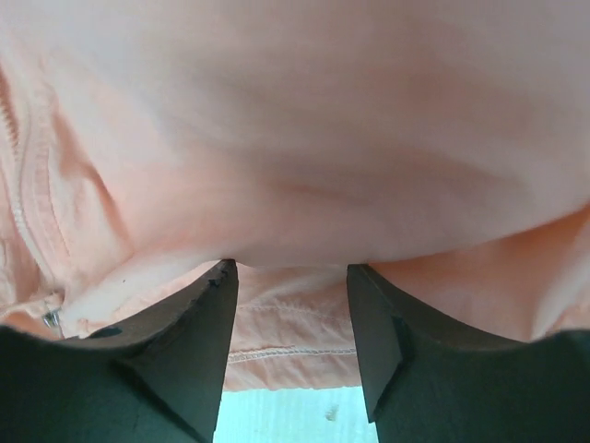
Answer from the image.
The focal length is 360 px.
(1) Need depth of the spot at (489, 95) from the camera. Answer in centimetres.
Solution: 11.7 centimetres
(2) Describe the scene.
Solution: A peach-coloured garment fills most of the view, with soft folds, a zipper at the left and a stitched edge near the bottom. Two dark gripper fingers reach in from the lower corners. A pale, light bluish surface shows between them at the bottom.
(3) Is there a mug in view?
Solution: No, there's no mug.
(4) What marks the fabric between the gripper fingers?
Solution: A raised line of stitching runs across it.
